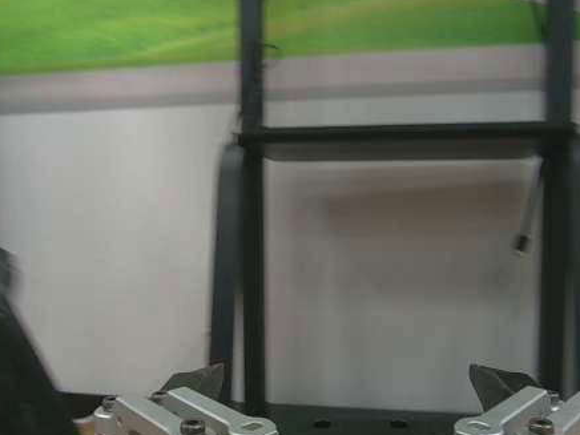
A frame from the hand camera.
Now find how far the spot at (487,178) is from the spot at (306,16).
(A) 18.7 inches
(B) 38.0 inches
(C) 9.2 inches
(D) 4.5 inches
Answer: A
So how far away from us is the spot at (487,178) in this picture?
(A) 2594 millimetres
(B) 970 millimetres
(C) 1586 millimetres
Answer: B
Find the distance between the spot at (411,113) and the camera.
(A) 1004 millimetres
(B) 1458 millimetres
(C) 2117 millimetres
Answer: A
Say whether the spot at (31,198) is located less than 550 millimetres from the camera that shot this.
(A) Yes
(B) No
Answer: B
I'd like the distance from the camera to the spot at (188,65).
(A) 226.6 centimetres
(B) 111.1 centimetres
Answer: B
